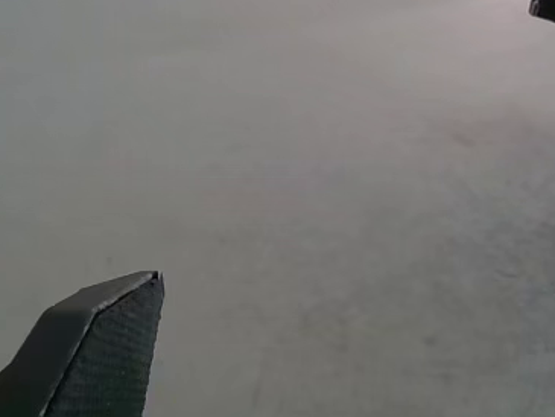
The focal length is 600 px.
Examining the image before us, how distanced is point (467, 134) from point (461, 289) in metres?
0.11

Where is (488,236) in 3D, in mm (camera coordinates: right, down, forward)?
(82, 11, 229)

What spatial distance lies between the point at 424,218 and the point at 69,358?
0.19m

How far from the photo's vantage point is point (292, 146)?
267 millimetres

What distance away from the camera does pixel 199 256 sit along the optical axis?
0.20 meters

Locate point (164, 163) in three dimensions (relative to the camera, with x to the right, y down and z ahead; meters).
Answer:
(-0.046, -0.018, 0.247)

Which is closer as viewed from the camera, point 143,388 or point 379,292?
point 143,388

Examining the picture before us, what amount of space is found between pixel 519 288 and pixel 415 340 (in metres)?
0.05

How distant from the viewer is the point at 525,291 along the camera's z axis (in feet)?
0.67

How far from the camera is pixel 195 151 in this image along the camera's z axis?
0.841ft

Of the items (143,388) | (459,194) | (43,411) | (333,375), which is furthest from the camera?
(459,194)

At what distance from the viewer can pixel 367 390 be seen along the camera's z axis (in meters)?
0.17

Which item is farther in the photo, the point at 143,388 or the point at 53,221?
the point at 53,221

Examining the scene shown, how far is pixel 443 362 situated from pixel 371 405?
2.9cm

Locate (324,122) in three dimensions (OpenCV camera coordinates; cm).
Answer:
(2.3, -4.1, 28.7)

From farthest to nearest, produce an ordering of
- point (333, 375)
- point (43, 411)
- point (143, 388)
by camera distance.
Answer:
point (333, 375)
point (143, 388)
point (43, 411)

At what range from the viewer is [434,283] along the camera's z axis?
0.670 ft

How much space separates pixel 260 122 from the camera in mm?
281

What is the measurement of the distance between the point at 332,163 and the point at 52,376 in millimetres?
204

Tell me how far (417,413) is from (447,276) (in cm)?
6.2

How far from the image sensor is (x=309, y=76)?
324mm

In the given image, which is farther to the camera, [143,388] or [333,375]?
[333,375]

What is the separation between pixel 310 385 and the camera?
0.17 m
